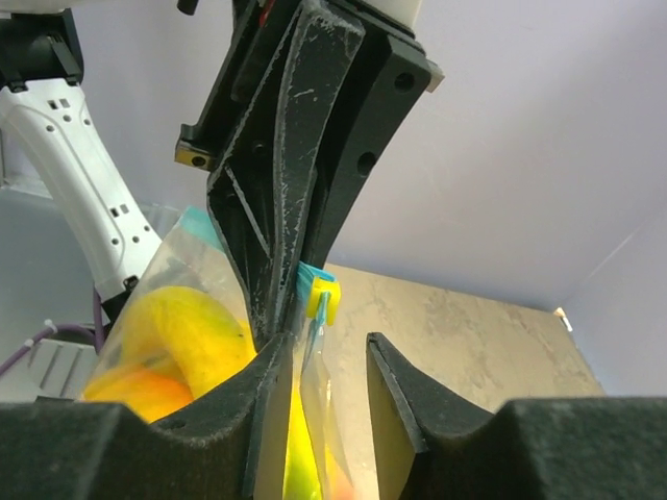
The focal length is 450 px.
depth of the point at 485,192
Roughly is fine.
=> 0.75 m
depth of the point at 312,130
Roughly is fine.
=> 0.16 m
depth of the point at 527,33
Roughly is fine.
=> 0.60 m
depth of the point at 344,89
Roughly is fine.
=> 0.17 m
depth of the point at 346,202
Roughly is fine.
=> 0.18 m
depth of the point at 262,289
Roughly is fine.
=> 0.18 m
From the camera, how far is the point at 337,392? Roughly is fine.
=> 0.58 m
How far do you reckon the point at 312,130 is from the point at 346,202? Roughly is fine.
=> 0.03 m
